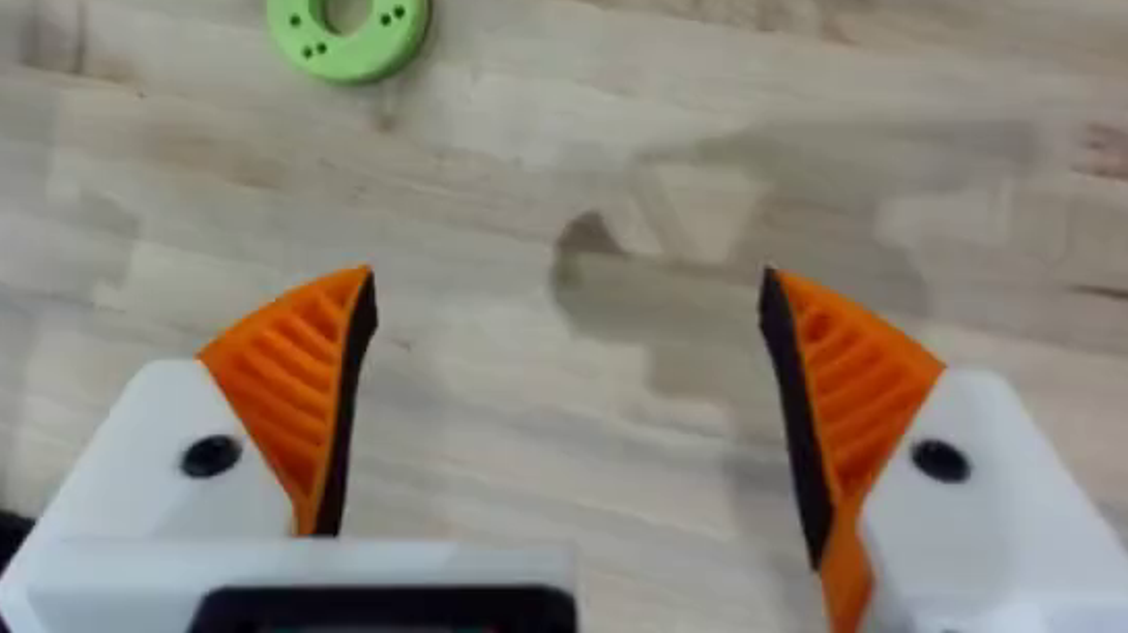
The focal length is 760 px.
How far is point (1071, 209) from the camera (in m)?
0.394
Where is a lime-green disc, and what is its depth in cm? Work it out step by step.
Pixel: (352, 56)
Edges: (268, 2), (429, 2)
Span in the image = 429 - 268 = 161 px
Real span ≈ 9.2 cm
Distance = focal length * real span / span in the image = 760 * 9.2 / 161 = 43.4 cm
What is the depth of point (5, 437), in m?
0.495
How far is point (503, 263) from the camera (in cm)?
43.8
